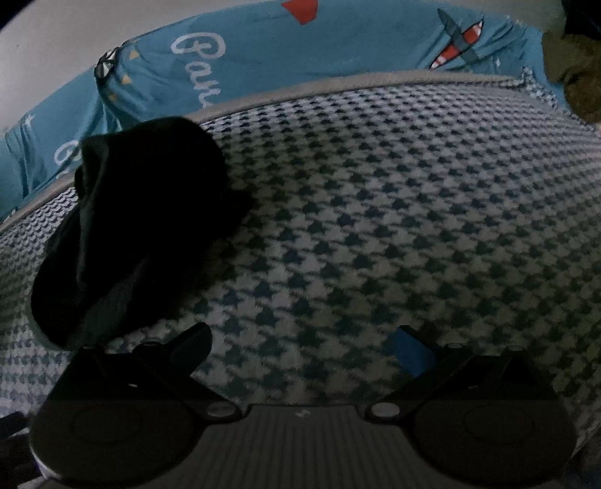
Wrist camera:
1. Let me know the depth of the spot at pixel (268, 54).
I'd say 33cm.
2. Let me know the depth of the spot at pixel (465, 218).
I'd say 20cm.
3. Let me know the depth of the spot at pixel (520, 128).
I'd say 27cm.
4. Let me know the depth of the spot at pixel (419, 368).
I'd say 10cm.
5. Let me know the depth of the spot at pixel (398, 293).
I'd say 18cm.
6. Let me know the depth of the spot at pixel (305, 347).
I'd say 16cm.
